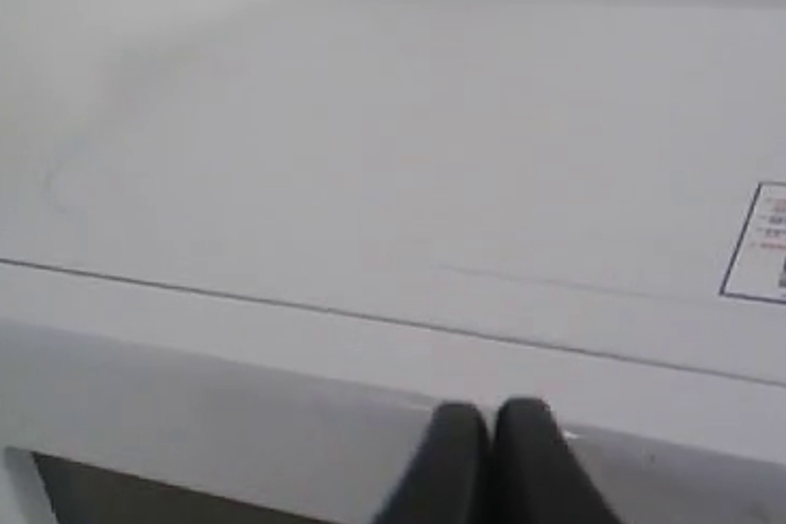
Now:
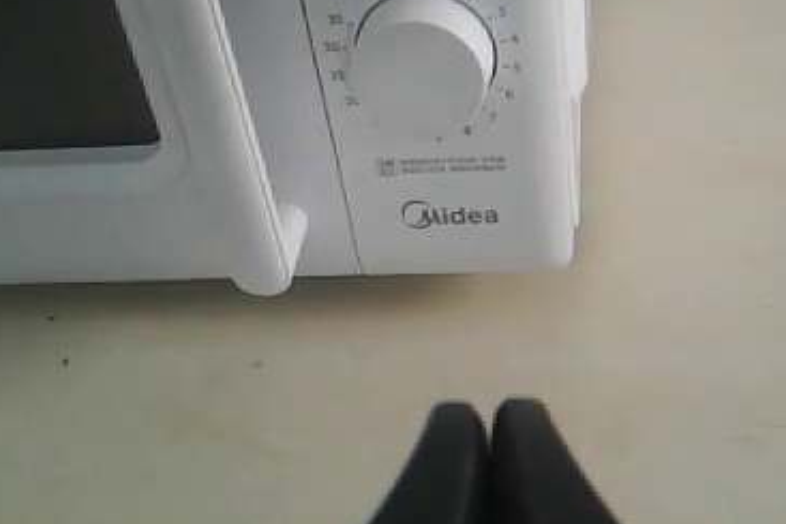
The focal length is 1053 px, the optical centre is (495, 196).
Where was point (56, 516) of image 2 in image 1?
out of view
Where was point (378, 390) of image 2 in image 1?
out of view
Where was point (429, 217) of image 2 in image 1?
out of view
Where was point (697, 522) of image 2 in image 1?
out of view
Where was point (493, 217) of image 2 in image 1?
out of view
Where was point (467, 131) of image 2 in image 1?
out of view
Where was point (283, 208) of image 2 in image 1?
out of view
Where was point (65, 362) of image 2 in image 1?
out of view
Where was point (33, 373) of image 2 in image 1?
out of view
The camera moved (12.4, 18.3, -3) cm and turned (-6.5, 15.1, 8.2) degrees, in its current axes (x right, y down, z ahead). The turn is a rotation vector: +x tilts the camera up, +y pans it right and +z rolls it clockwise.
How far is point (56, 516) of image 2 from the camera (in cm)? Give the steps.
In image 1: out of view, so can't triangulate
Estimated depth: about 32.9 cm
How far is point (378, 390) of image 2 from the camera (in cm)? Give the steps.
In image 1: out of view, so can't triangulate
Estimated depth: about 35.8 cm
